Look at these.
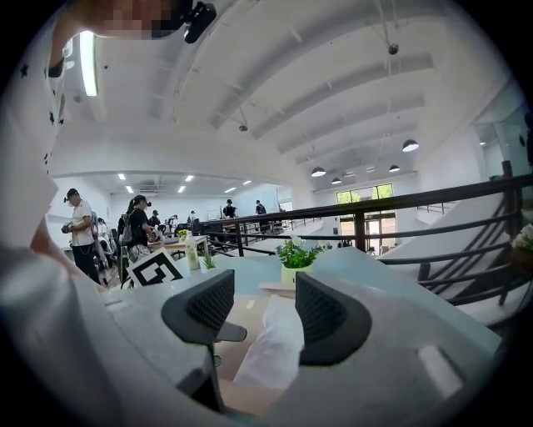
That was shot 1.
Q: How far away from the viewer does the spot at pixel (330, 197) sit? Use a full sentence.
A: The camera is separated from the spot at pixel (330, 197) by 5.94 m.
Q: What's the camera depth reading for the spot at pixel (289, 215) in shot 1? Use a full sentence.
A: Relative to the camera, the spot at pixel (289, 215) in shot 1 sits at a depth of 1.06 m.
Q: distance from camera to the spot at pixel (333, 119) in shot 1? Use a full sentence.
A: The camera sees the spot at pixel (333, 119) in shot 1 at a depth of 3.41 m.
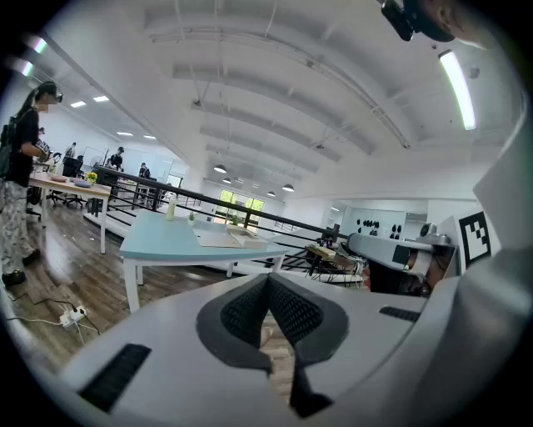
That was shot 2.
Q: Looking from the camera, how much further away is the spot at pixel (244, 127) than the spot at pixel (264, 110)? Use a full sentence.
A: Relative to the camera, the spot at pixel (244, 127) is deeper than the spot at pixel (264, 110) by 1.06 m.
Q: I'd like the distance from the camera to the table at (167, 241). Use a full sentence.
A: The estimated depth of the table at (167, 241) from the camera is 0.56 m.
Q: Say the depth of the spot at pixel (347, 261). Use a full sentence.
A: Looking through the camera, the spot at pixel (347, 261) is about 1.56 m away.
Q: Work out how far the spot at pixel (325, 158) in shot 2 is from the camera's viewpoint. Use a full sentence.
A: From where the picture was taken, the spot at pixel (325, 158) in shot 2 is about 4.63 m away.
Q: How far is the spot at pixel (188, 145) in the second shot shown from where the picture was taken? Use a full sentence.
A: The spot at pixel (188, 145) in the second shot shown has a depth from the camera of 4.39 m.
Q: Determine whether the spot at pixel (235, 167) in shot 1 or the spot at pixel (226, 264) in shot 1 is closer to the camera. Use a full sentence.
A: Comparing how far the spot at pixel (235, 167) in shot 1 and the spot at pixel (226, 264) in shot 1 are from the camera, the nearer is the spot at pixel (226, 264) in shot 1.
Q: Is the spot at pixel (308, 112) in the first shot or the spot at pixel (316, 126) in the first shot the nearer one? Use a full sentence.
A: Weighing the spot at pixel (308, 112) in the first shot against the spot at pixel (316, 126) in the first shot for camera distance, the nearer is the spot at pixel (308, 112) in the first shot.
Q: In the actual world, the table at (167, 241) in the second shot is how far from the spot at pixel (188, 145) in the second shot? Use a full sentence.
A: The direct distance between the table at (167, 241) in the second shot and the spot at pixel (188, 145) in the second shot works out to 5.59 m.
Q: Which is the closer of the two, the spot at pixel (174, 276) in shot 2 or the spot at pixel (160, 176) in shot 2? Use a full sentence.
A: From the camera's viewpoint, the closer of the spot at pixel (174, 276) in shot 2 and the spot at pixel (160, 176) in shot 2 is the spot at pixel (174, 276) in shot 2.
